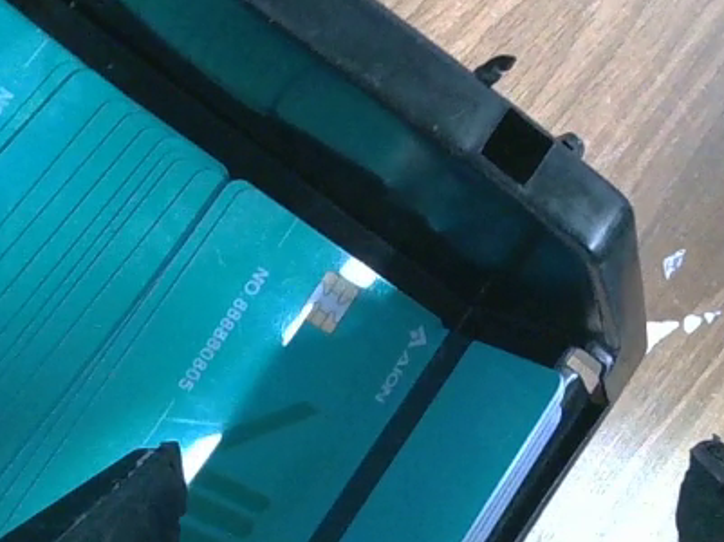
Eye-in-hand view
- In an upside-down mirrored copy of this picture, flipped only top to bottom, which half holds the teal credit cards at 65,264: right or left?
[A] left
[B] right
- A
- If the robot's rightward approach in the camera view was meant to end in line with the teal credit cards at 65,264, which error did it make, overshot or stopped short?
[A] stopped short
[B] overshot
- B
